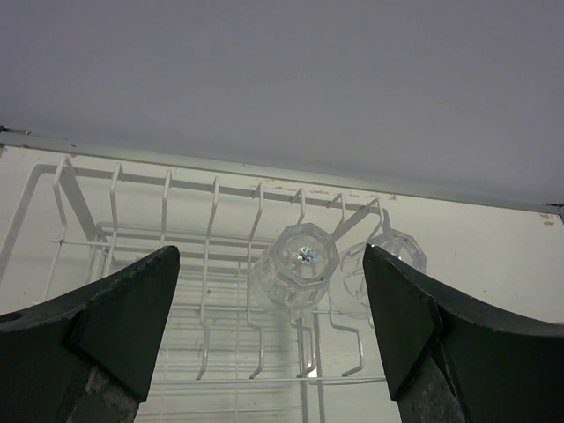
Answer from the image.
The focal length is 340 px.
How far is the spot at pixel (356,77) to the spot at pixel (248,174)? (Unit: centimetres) 24.7 cm.
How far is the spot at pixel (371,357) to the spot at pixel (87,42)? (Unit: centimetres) 57.5 cm.
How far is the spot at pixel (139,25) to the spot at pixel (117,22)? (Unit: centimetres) 2.4 cm.
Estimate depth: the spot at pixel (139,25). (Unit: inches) 15.4 in.
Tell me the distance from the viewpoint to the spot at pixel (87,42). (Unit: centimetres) 40.7 cm.
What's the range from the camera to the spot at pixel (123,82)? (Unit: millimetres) 461 mm.
